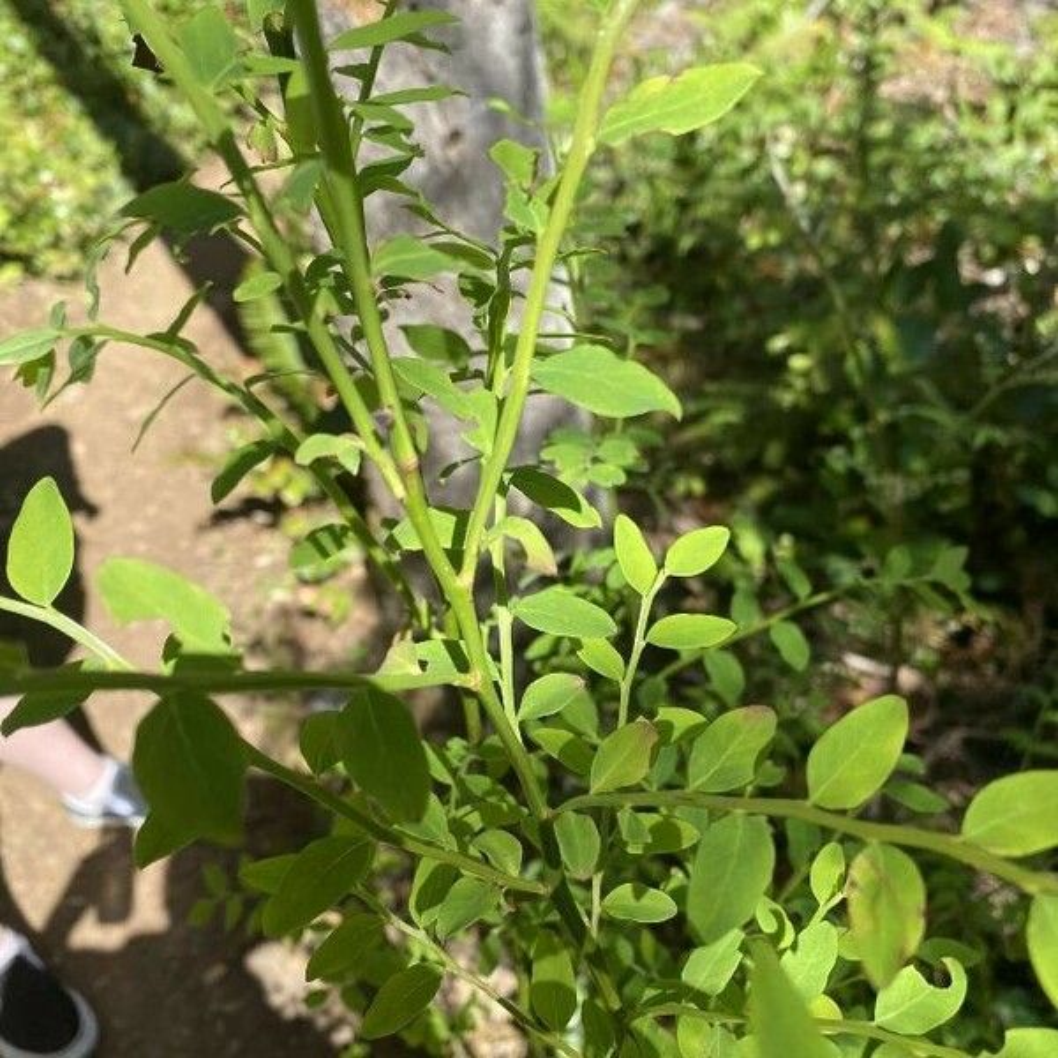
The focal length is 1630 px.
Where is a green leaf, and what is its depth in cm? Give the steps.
Pixel: (189, 773)
Edges: (184, 692), (194, 840)
Apparent span = √((194 − 184)² + (840 − 692)²) = 148 px
Real span ≈ 2.5 cm
Distance = focal length × real span ÷ apparent span = 1630 × 2.5 ÷ 148 = 27.5 cm
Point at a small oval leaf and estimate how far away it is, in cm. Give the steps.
Pixel: (857, 753)
Edges: (815, 803), (901, 699)
Apparent span = √((901 − 815)² + (803 − 699)²) = 135 px
Real span ≈ 2.5 cm
Distance = focal length × real span ÷ apparent span = 1630 × 2.5 ÷ 135 = 30.2 cm
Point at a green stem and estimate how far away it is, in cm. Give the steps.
Pixel: (277, 434)
Edges: (90, 325), (411, 593)
Apparent span = √((411 − 90)² + (593 − 325)²) = 418 px
Real span ≈ 10.1 cm
Distance = focal length × real span ÷ apparent span = 1630 × 10.1 ÷ 418 = 39.4 cm
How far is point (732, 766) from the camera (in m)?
0.336
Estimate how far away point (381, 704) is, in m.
0.291
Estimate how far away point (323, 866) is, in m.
0.329
